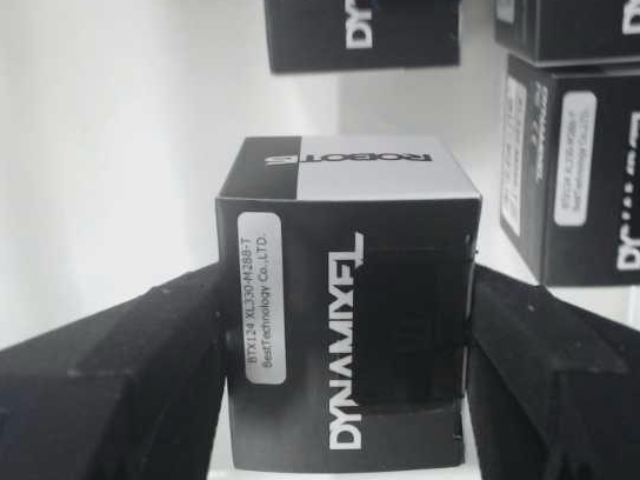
Q1. What is the true 3D distance from the point at (134, 228) to the box @ (351, 325) (millimetres)? Leave out the unit.
A1. 141

Q2. Which of the point at (313, 451) and the point at (134, 228) is at the front, depth-wise?
A2. point at (313, 451)

Q3. camera to the point at (277, 199) distance pls
Use millimetres. Leave out the unit.
A3. 132

